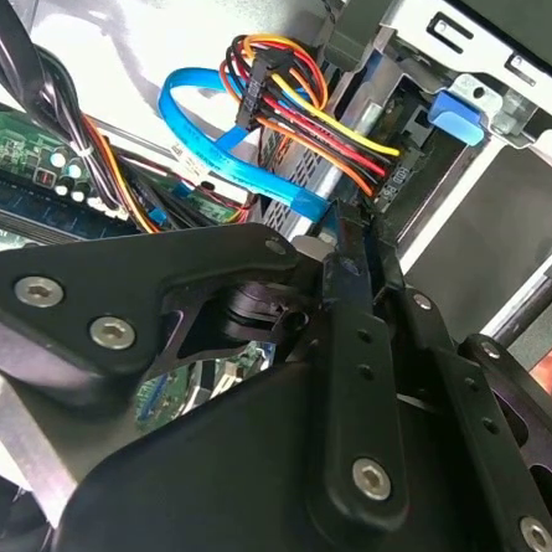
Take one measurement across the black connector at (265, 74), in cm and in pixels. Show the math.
Actual size: about 2.5 cm
Edges: (236, 122), (281, 49)
Size in the image = sqrt((281 - 236)^2 + (122 - 49)^2) = 86 px
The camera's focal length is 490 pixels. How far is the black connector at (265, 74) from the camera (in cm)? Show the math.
Distance from the camera = focal length * actual size / size in the image = 490 * 2.5 / 86 = 14.2 cm
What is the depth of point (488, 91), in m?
0.14
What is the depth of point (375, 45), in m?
0.17
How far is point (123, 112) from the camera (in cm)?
28.6
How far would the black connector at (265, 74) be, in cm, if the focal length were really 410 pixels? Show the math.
Distance from the camera = focal length * actual size / size in the image = 410 * 2.5 / 86 = 11.9 cm
